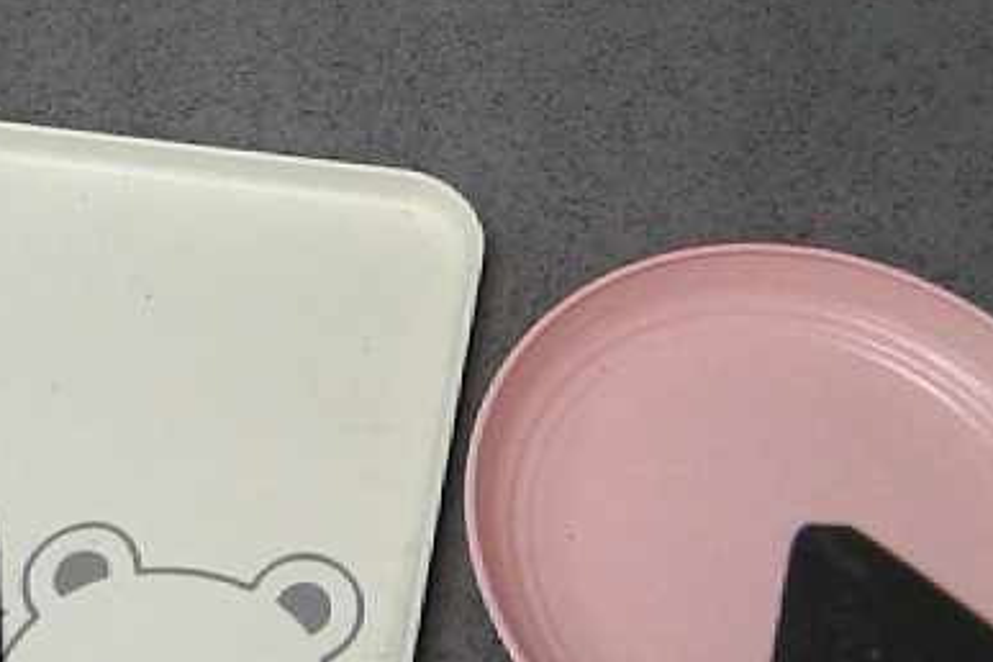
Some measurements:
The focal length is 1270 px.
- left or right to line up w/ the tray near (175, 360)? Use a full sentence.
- To line up with the tray near (175, 360), the gripper must shift left.
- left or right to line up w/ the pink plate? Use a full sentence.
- To line up with the pink plate, the gripper must shift right.
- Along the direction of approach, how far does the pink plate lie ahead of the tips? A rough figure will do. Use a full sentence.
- The approach depth from the fingertips to the pink plate is about 0.28 m.
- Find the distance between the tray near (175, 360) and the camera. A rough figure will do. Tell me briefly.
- The tray near (175, 360) sits 0.44 m from the camera.
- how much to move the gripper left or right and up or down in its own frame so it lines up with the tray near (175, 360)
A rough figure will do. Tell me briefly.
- It's 0.07 m left and 0.11 m down.
